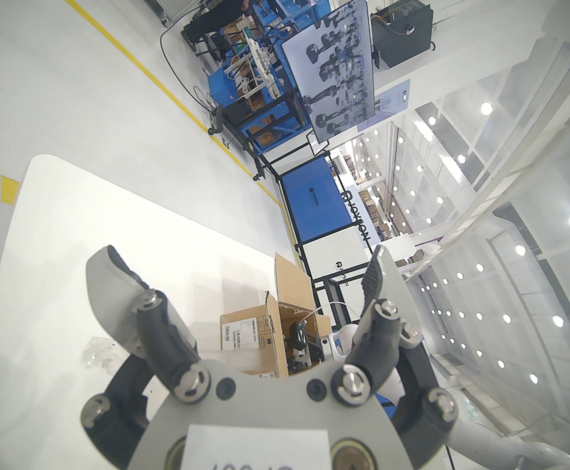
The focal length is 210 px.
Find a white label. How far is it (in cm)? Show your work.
Position in the image: (238, 335)
Edge pixels: (239, 320), (240, 348)
Apparent size = sqrt((240 - 239)^2 + (348 - 320)^2) = 28 px
Real size: about 6.0 cm
Depth = focal length * real size / apparent size = 210 * 6.0 / 28 = 45.0 cm
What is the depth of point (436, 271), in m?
6.393
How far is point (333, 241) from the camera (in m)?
3.526
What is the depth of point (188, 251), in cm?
51.5
